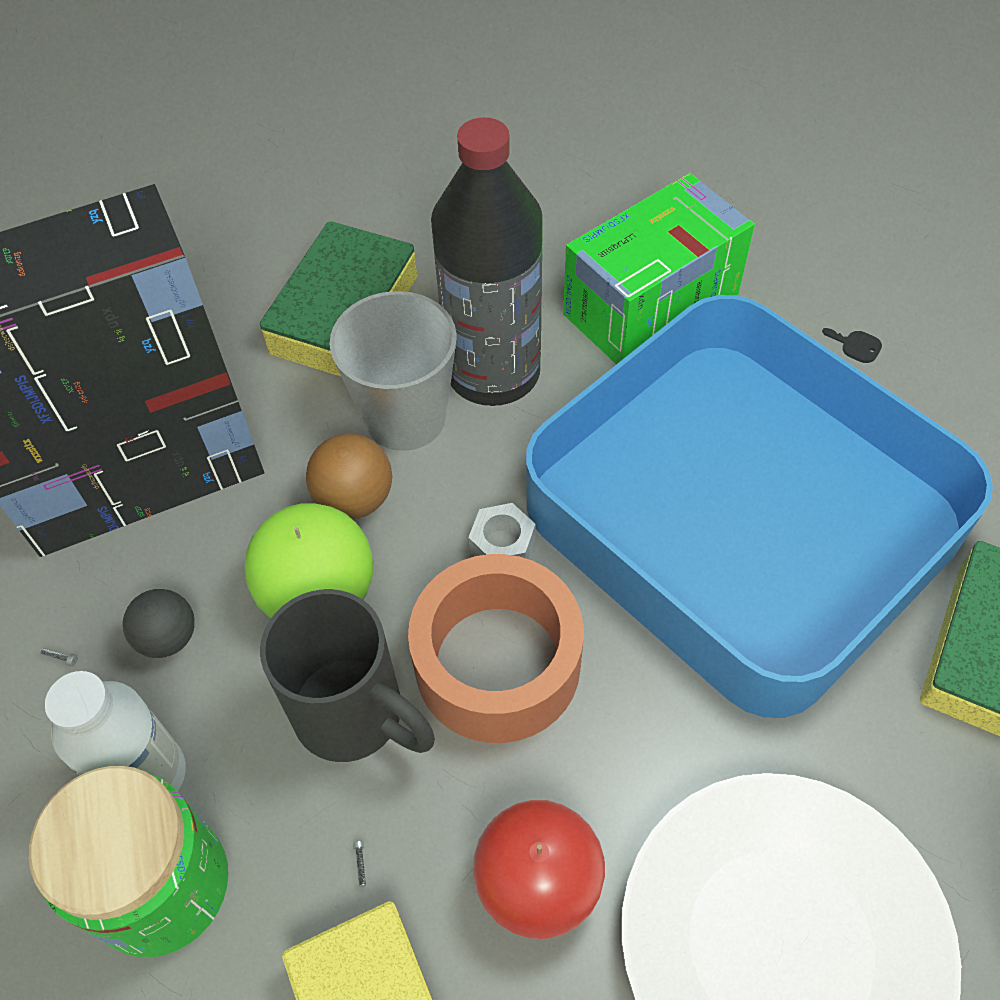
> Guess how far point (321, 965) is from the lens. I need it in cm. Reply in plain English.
Looks like 56.6 centimeters.
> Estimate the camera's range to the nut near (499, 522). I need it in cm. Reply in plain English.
That's 72.9 centimeters.
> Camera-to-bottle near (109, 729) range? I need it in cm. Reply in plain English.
Maybe 56.6 centimeters.
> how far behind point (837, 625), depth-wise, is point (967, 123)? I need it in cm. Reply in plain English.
Roughly 25.0 centimeters farther from the camera.
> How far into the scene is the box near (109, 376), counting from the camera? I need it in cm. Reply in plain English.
Its depth is about 63.3 centimeters.
